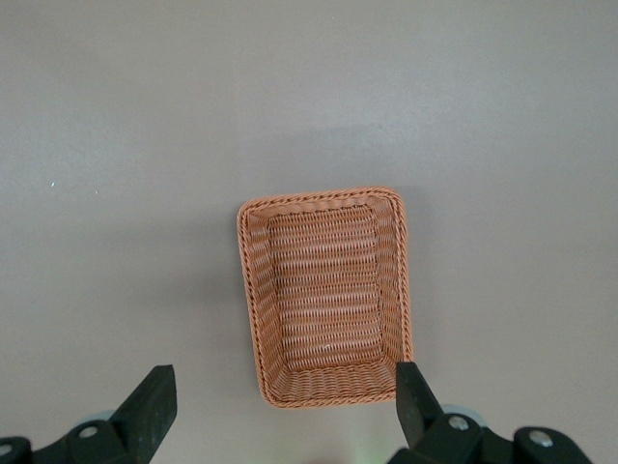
In the real world, how wide is the basket?
1. 128 millimetres
2. 241 millimetres
2.
Camera distance of the basket?
1. 331 millimetres
2. 607 millimetres
2.
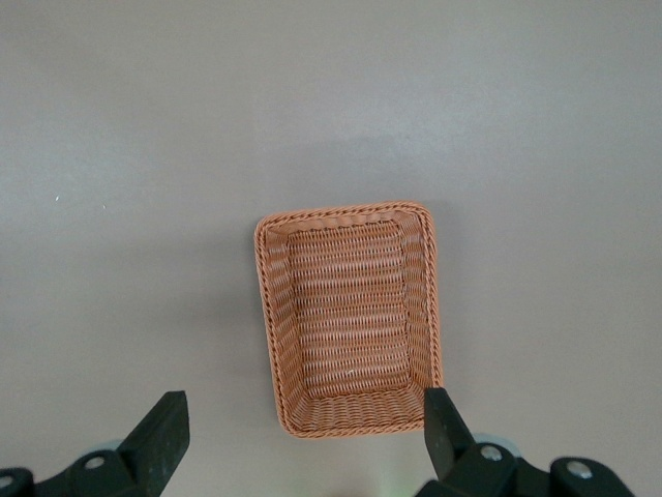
Camera distance of the basket?
1. 4175 millimetres
2. 608 millimetres
3. 1156 millimetres
4. 2197 millimetres
2.
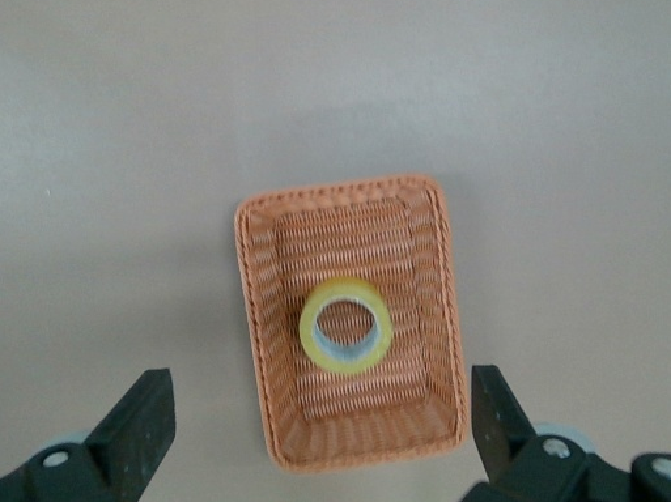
Camera distance of the tape?
1. 946 millimetres
2. 621 millimetres
2.
